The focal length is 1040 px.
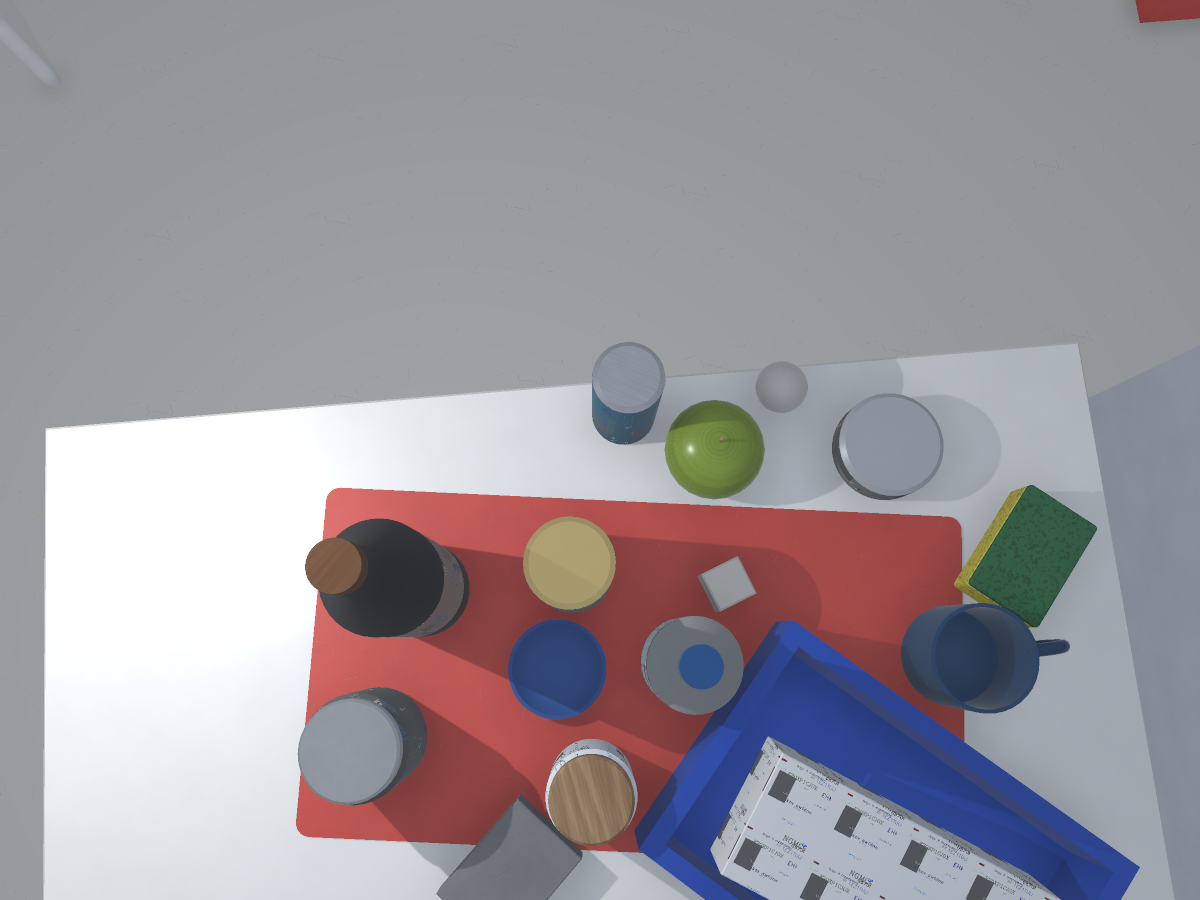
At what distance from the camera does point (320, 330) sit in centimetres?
185.0

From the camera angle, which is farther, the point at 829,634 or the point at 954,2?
the point at 954,2

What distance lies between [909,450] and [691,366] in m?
1.02

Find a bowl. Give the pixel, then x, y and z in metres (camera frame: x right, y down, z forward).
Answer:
(557, 669), at (-0.034, 0.177, 0.834)

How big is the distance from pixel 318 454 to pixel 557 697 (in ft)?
0.93

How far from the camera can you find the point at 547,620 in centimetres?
83.1

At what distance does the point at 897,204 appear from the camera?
1901 millimetres

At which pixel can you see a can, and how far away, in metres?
[569, 564], 0.732 metres

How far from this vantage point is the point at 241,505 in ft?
2.82

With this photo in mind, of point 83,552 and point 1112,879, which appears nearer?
point 1112,879

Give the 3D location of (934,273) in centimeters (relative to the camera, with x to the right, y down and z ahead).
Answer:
(60.7, -32.0, 187.8)

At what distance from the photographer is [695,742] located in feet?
2.69

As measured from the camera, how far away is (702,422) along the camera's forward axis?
80.5 cm

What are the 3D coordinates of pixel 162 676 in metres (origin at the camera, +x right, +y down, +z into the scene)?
(-0.353, 0.183, 0.836)

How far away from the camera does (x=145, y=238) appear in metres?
1.88

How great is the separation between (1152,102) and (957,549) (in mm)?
1502

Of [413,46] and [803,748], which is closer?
[803,748]

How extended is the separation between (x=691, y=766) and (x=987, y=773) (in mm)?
215

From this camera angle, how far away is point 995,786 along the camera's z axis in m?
0.75
